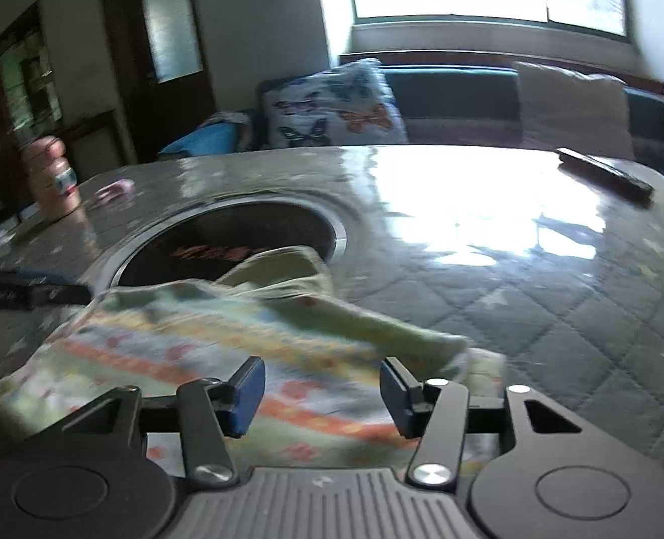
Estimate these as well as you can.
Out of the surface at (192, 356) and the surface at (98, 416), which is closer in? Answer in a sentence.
Depth-wise, of the surface at (192, 356) and the surface at (98, 416), the nearer is the surface at (98, 416).
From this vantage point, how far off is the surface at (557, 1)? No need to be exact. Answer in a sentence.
Along the camera's viewing axis, the surface at (557, 1) is 1.73 m out.
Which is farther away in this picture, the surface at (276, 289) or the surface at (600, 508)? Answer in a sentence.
For the surface at (276, 289) versus the surface at (600, 508), the deeper object is the surface at (276, 289).
